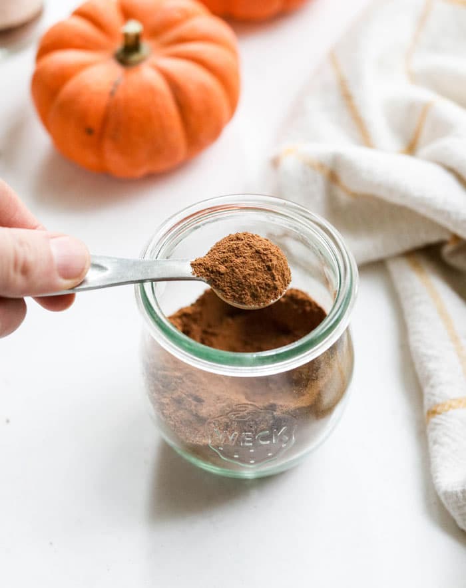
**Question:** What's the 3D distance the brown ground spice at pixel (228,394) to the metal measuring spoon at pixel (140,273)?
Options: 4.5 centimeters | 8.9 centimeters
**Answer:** 4.5 centimeters

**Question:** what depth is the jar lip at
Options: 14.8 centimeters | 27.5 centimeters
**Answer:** 27.5 centimeters

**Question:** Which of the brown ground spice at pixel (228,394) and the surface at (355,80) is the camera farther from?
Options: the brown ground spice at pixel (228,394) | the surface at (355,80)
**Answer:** the surface at (355,80)

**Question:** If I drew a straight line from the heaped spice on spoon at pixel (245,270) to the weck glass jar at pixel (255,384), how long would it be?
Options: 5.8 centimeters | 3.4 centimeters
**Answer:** 3.4 centimeters

